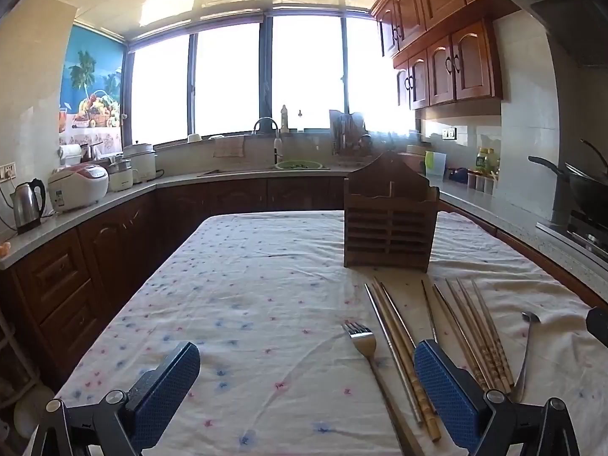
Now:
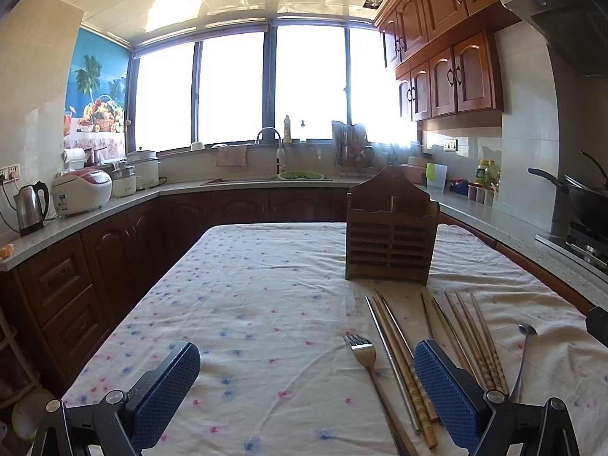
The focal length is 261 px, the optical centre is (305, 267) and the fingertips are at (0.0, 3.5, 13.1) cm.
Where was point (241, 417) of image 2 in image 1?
[235, 409]
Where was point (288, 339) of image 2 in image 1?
[285, 327]
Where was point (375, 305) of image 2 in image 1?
[374, 292]
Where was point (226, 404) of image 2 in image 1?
[220, 396]
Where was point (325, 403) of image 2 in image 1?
[323, 394]
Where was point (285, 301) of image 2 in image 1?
[281, 289]
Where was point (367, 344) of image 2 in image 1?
[367, 333]
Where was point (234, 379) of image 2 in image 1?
[229, 371]
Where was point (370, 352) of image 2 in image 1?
[369, 340]
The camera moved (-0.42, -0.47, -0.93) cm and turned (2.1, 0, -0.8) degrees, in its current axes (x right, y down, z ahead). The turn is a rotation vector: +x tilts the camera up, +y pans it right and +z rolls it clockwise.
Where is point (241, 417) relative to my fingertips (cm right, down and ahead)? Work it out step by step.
Same point in image 1: (235, 409)
Lens distortion: large, but it mostly cancels out here
Without the rotation = (235, 409) rotated by (-2.1, 0, 0.8) degrees = (231, 421)
Disparity in x = 231 - 241 = -10 px
Pixels from centre = 231 - 305 = -74 px
Depth = (focal length × move right - pixels from centre × move ahead) / disparity = (261 × (-0.42) - (-74) × (-0.93)) / (-10) = (-109.62 - 68.82) / (-10) = -178.44 / (-10) = 17.8 cm
Right of the camera ≈ -5.1 cm
Down from the camera ≈ 11.9 cm
Offset = (right, down, depth) - fingertips = (-5.1, 11.9, 17.8) - (0.0, 3.5, 13.1) = (-5.1, 8.4, 4.7) cm
If I closed now, would that point be between the fingertips? no
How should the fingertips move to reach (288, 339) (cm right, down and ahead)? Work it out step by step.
Same point in image 1: (285, 327)
Lens distortion: small
Without the rotation = (285, 327) rotated by (-2.1, 0, 0.8) degrees = (284, 337)
Disparity in x = 284 - 288 = -4 px, too small to triangulate
Depth ≈ 28.4 cm
Right of the camera ≈ -1.8 cm
Down from the camera ≈ 8.0 cm
Offset = (right, down, depth) - fingertips = (-1.8, 8.0, 28.4) - (0.0, 3.5, 13.1) = (-1.8, 4.5, 15.3) cm
If I closed now, would that point be between the fingertips? no
